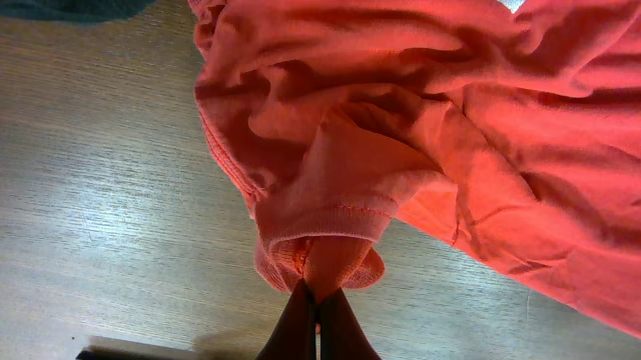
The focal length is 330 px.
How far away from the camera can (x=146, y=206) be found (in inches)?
9.32

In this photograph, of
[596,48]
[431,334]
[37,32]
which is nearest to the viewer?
[596,48]

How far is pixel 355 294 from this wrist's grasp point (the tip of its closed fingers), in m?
0.18

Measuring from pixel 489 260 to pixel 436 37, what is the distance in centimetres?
15.8

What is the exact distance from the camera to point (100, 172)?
22.7 cm

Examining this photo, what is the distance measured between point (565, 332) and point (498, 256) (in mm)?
113

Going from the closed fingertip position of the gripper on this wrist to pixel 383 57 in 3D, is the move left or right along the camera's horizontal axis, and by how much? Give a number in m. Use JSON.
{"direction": "right", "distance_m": 0.035}

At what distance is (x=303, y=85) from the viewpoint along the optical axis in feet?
0.60

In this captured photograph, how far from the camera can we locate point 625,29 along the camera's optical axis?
164 millimetres

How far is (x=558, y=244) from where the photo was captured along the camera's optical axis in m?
0.23

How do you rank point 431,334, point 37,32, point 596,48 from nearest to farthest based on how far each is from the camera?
point 596,48
point 37,32
point 431,334

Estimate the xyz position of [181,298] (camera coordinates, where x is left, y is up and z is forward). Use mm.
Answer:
(117, -99, 272)

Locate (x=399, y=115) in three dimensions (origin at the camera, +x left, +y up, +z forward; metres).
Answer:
(-0.044, 0.037, 0.183)

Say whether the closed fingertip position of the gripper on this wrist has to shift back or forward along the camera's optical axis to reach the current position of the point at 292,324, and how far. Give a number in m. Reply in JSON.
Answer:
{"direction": "back", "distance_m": 0.028}

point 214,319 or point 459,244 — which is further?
point 214,319

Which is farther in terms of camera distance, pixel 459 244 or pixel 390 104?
pixel 459 244

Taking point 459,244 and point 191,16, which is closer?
point 191,16

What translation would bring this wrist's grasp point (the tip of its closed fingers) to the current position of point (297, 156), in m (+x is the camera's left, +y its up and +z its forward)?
(0.013, 0.048, 0.095)

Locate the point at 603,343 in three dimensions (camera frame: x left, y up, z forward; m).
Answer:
(-0.237, -0.137, 0.270)

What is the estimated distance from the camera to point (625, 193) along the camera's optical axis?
0.21m

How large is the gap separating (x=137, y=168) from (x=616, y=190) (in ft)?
1.04

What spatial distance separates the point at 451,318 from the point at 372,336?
0.07 metres

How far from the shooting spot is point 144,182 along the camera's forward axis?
0.23m

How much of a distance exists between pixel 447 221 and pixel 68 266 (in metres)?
0.30

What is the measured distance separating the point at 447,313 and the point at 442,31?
21.4 cm

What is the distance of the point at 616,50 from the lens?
0.568ft

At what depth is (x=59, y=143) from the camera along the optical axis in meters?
0.22
